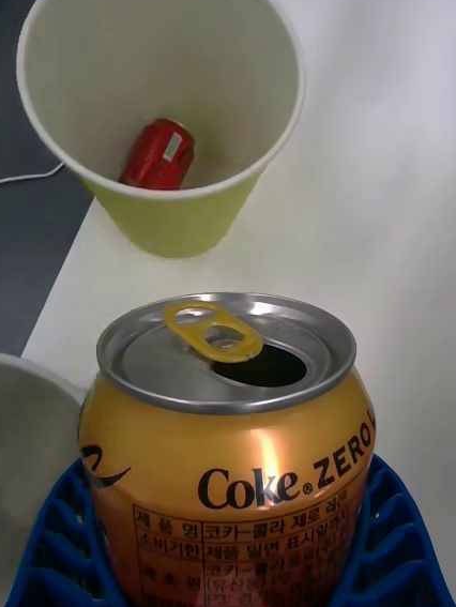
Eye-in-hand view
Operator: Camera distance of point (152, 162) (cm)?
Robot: 47.6
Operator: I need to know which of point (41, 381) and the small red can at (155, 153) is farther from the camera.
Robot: small red can at (155, 153)
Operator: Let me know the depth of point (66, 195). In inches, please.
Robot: 51.2
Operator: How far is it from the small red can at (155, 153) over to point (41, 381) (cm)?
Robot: 30.5
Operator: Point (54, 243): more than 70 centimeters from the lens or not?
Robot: Yes.
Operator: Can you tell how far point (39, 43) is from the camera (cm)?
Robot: 31.8
